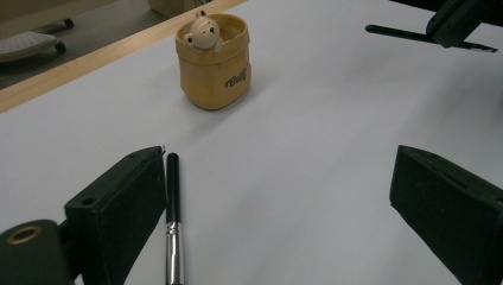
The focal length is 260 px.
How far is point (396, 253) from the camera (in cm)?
19.2
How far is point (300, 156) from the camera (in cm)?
25.4
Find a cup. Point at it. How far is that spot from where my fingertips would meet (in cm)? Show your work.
Where the fingertips would meet: at (273, 159), depth ≈ 11.4 cm
Cup: at (215, 58), depth ≈ 25.2 cm
Forward = object depth − fingertip depth = 25.2 − 11.4 = 13.8 cm
Right of the fingertips ≈ -4.5 cm
Down from the fingertips ≈ -8.9 cm
Distance = √(forward² + right² + down²) = √(13.8² + (-4.5)² + (-8.9)²) = 17.0 cm
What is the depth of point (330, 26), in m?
0.425
